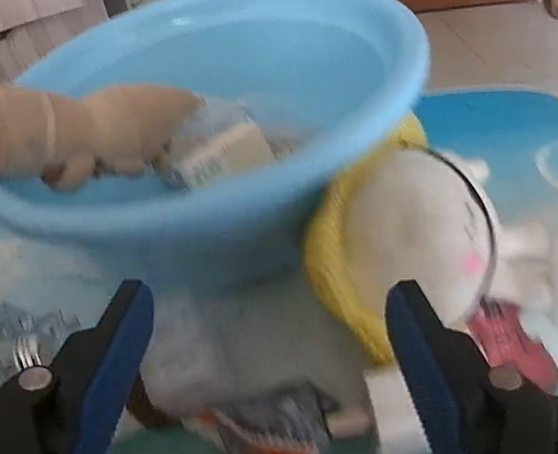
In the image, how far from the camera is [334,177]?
166mm

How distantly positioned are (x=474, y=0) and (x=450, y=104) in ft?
5.259

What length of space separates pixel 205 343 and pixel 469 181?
12.4 centimetres

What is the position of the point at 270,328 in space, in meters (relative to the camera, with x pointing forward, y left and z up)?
(0.212, 0.004, -0.048)

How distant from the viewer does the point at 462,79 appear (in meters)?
1.256

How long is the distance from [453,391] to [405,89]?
0.394 feet

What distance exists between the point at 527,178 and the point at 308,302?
0.151 meters

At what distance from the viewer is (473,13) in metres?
1.533

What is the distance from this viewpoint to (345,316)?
0.524 ft

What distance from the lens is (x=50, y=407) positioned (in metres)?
0.071

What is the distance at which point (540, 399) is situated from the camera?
0.070 m

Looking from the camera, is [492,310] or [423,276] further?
[492,310]

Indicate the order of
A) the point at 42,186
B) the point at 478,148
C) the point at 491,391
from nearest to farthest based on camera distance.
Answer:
the point at 491,391 < the point at 42,186 < the point at 478,148

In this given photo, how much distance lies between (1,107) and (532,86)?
138.5 centimetres

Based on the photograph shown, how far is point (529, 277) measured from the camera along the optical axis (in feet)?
0.606

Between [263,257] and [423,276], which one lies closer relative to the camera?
[423,276]

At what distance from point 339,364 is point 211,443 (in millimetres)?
64

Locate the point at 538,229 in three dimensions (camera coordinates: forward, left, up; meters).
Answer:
(0.196, -0.124, -0.005)

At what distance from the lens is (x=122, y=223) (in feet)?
0.459

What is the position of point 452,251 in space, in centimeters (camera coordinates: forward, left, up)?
(15.6, -6.1, -1.0)

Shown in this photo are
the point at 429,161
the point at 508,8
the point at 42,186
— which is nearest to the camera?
the point at 429,161

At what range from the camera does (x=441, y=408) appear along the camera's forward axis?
78 mm

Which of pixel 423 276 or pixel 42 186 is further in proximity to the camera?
pixel 42 186
